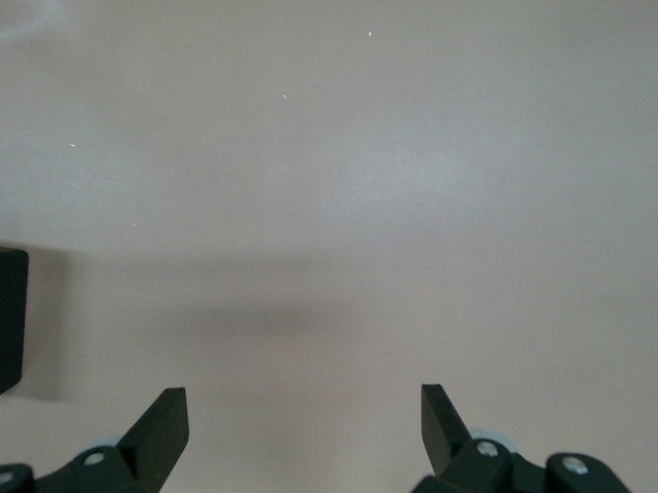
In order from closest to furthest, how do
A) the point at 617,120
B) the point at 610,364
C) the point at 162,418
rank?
the point at 162,418
the point at 617,120
the point at 610,364

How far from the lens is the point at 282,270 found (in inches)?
24.38

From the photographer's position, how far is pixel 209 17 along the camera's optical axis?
0.585 metres

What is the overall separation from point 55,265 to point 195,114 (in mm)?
336

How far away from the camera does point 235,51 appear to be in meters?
0.588

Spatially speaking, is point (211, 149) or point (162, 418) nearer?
point (162, 418)

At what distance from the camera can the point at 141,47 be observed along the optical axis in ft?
1.948

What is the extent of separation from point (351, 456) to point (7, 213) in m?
0.680

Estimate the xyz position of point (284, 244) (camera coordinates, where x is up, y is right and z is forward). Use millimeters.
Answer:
(5, -73, 615)

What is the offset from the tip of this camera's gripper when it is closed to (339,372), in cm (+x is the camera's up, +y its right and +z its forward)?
(-13.8, 2.4, 46.8)

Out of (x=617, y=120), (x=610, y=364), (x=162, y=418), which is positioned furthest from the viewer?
(x=610, y=364)

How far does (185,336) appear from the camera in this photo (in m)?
0.639

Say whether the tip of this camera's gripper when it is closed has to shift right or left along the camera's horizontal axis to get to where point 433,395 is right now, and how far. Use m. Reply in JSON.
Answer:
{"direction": "right", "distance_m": 0.047}

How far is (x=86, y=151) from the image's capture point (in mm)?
615

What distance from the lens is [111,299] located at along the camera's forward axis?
639 millimetres

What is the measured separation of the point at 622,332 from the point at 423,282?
1.031 feet

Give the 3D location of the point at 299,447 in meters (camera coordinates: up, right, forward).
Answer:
(-0.327, -0.052, 0.649)

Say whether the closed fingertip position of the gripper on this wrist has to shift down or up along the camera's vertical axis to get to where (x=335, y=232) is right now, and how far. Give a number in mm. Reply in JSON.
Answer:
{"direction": "up", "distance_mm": 83}

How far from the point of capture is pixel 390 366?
0.627 m

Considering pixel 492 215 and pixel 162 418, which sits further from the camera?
pixel 492 215

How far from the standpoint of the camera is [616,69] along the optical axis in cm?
56.4

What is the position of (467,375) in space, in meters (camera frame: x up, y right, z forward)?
(-0.200, 0.213, 0.622)

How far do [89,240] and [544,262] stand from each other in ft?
2.325

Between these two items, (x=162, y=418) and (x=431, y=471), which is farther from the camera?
(x=431, y=471)

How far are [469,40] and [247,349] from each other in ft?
1.885

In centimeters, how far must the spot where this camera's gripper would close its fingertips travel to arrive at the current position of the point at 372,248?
45.4
